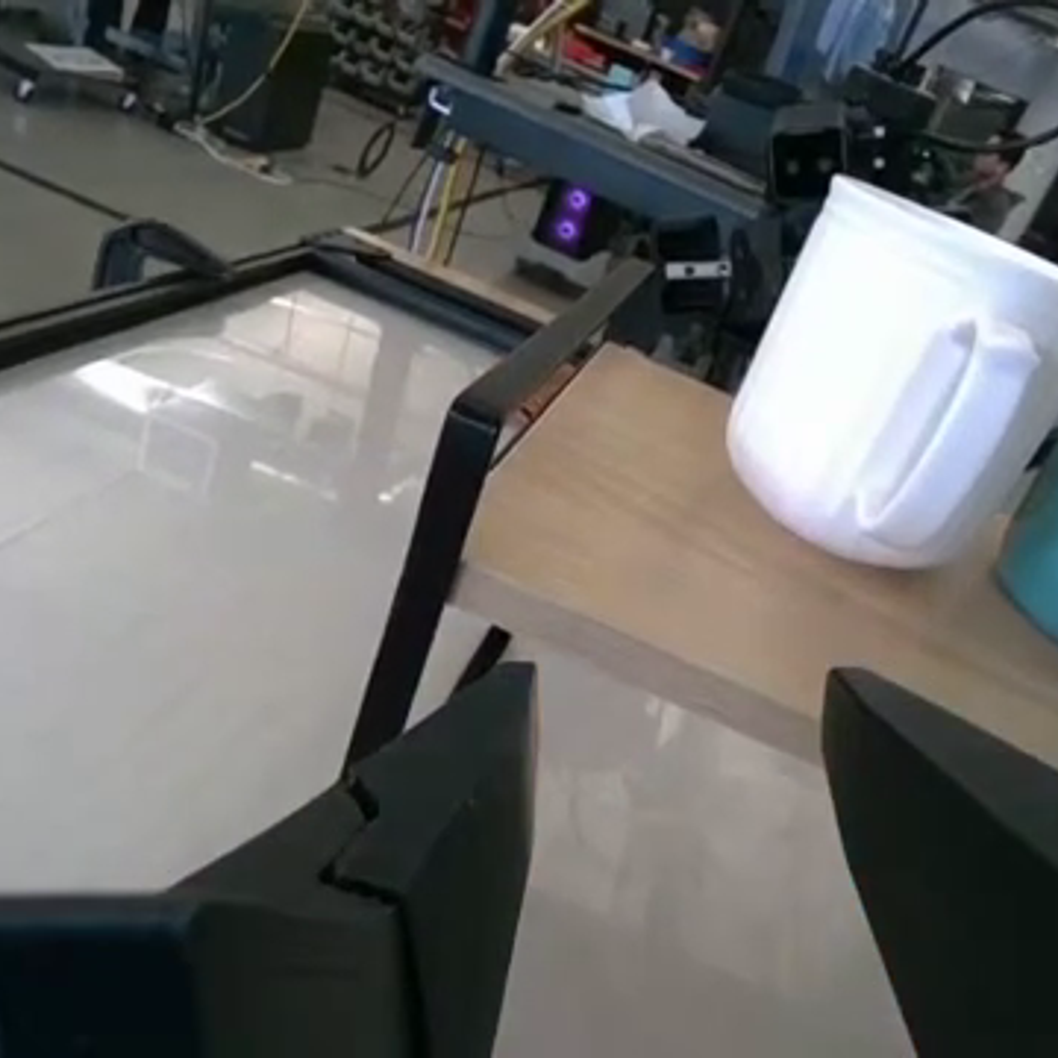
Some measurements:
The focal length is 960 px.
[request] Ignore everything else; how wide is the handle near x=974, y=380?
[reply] I'd say 2.9 cm.
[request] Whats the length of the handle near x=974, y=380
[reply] I'd put the handle near x=974, y=380 at 6.5 cm.
